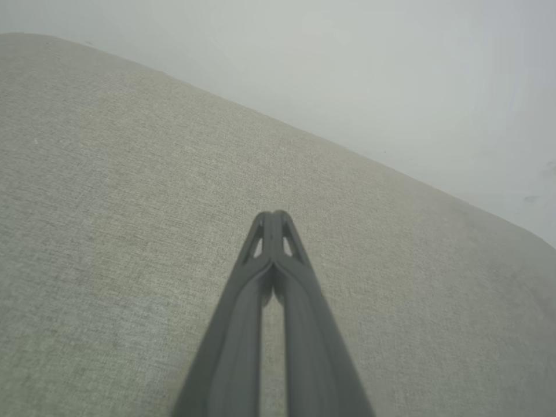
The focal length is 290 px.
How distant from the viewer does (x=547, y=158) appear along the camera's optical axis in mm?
662

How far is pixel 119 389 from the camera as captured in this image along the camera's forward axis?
14.9 centimetres

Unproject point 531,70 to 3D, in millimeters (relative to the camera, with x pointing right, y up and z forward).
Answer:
(514, 280, 538)

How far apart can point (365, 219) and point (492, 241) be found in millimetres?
248

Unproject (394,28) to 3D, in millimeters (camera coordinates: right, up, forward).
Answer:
(217, 338, 512)

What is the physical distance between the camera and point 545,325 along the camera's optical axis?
0.322 meters

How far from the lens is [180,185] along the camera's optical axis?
0.255 meters

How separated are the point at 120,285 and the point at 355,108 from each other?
57.9cm

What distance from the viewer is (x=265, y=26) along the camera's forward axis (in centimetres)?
52.5

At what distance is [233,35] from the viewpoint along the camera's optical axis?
1.767 ft

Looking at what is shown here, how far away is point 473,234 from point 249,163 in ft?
1.131

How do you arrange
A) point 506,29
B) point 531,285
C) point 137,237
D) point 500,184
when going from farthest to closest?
1. point 500,184
2. point 506,29
3. point 531,285
4. point 137,237

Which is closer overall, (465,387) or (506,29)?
(465,387)

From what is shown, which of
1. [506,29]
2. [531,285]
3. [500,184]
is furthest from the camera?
[500,184]

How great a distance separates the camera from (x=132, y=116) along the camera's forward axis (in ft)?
0.994

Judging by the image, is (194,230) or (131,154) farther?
(131,154)

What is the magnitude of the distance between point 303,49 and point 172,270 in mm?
512

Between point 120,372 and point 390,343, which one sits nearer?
point 120,372

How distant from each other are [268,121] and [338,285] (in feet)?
0.911

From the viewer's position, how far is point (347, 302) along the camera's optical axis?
23.6 centimetres

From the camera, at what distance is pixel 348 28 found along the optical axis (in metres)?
0.517

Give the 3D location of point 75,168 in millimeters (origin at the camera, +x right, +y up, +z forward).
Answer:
(-161, 32, 224)

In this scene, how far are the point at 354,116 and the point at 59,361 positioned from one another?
627 millimetres
